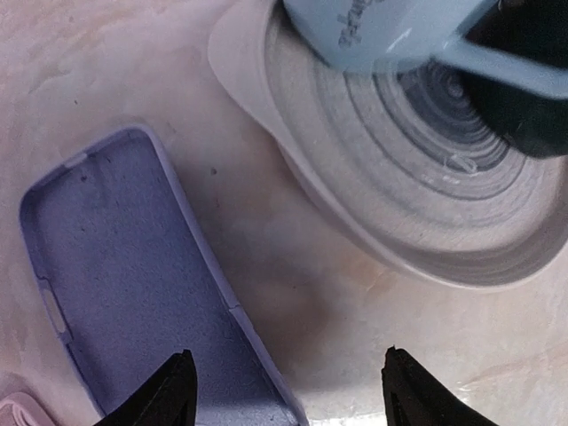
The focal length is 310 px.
the empty lilac phone case at pixel (134, 284) depth - 11.5 centimeters
the spot at pixel (187, 319) depth from viewpoint - 11.5 centimeters
the light blue mug at pixel (382, 26) or the spot at pixel (138, 317) nearer camera - the light blue mug at pixel (382, 26)
the pale plate at pixel (399, 221) z-depth - 11.8 centimeters
the dark mug at pixel (531, 124) z distance from camera - 10.4 centimeters
dist the light blue mug at pixel (382, 26) to the dark mug at pixel (531, 124) - 8.5 centimeters
the spot at pixel (221, 401) depth - 11.1 centimeters
camera range to the spot at pixel (239, 359) - 11.5 centimeters
